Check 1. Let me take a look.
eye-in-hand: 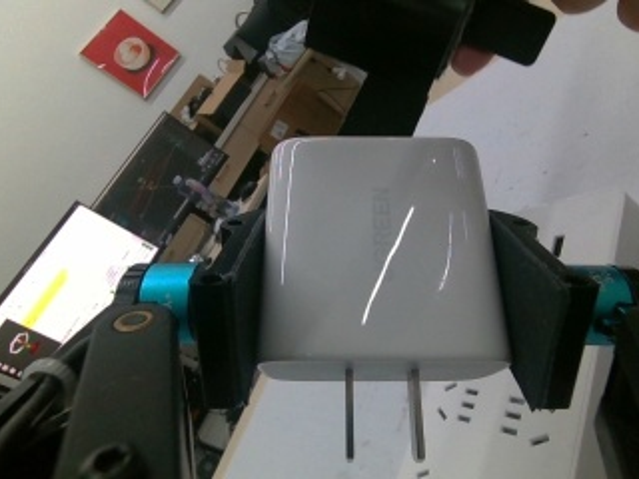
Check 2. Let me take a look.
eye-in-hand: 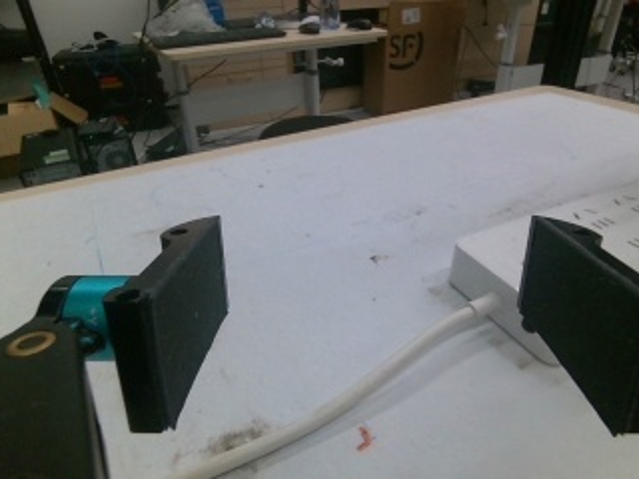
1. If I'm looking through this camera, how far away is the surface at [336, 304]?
263 millimetres
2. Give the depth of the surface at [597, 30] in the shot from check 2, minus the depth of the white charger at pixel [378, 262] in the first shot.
2329 millimetres
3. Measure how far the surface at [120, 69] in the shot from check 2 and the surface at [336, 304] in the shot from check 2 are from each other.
2640 millimetres
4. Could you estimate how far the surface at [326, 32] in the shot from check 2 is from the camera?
1549 millimetres
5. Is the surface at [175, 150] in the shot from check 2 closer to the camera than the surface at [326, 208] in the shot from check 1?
no
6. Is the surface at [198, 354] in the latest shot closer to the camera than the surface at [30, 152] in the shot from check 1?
yes
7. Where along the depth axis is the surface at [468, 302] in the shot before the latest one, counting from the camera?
88 millimetres
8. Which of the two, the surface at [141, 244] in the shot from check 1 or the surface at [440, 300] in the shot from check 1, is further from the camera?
the surface at [141, 244] in the shot from check 1
